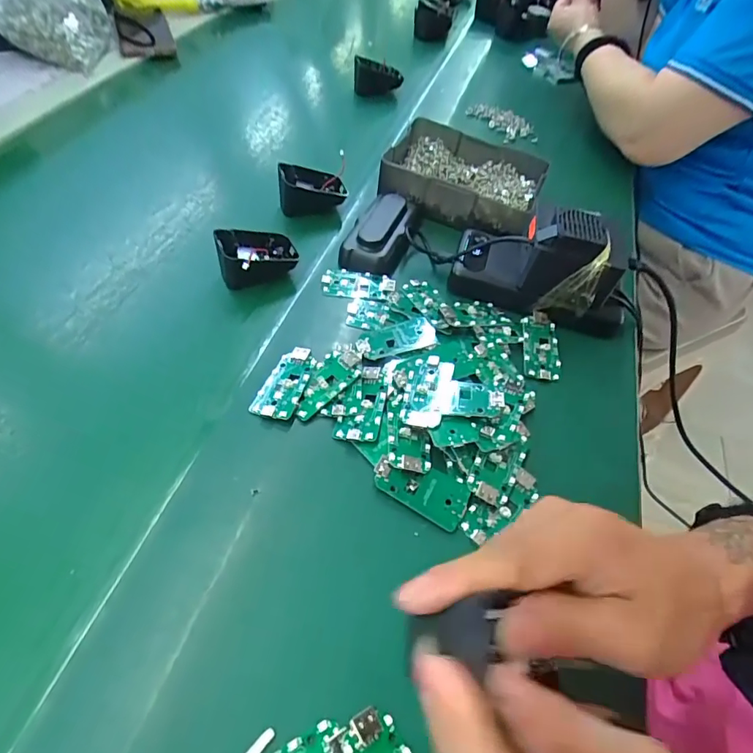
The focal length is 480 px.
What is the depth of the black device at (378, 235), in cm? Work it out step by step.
Endpoints: (403, 197), (357, 272)
Physical size ≈ 8.5 cm
Size in pixels = √((403 − 357)² + (272 − 197)²) = 88 px
Depth = focal length × physical size ÷ size in pixels = 480 × 8.5 ÷ 88 = 46.4 cm
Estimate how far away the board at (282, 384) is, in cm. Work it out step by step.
Endpoints: (306, 347), (265, 418)
Physical size ≈ 6.0 cm
Size in pixels = √((306 − 265)² + (418 − 347)²) = 82 px
Depth = focal length × physical size ÷ size in pixels = 480 × 6.0 ÷ 82 = 35.1 cm
